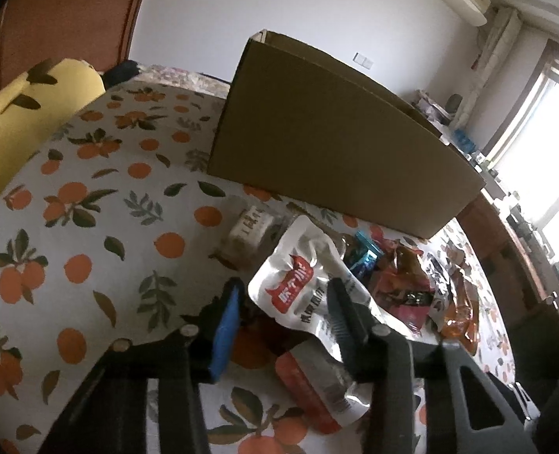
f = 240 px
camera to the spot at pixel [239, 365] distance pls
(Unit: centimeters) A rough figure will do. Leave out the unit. 12
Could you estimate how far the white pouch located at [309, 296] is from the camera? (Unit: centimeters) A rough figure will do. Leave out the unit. 13
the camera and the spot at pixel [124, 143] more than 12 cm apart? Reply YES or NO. YES.
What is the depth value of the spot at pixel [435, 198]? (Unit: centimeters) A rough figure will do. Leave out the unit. 23
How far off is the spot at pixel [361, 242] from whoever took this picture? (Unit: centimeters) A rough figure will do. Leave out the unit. 20
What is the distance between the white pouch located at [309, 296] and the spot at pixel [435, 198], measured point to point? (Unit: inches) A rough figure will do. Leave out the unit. 8
